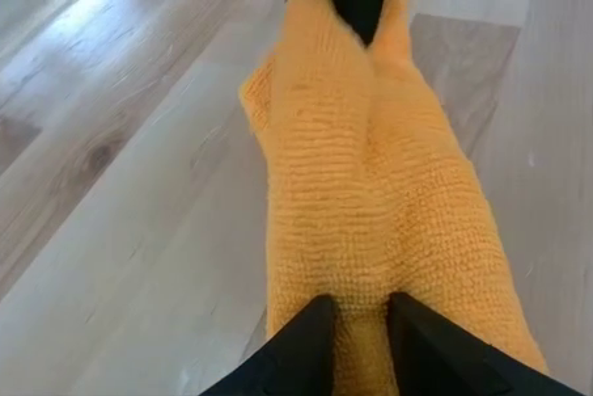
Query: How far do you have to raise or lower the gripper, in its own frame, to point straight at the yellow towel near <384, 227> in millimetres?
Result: 23 millimeters up
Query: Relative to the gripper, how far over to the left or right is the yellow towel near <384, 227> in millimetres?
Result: 6 millimeters right
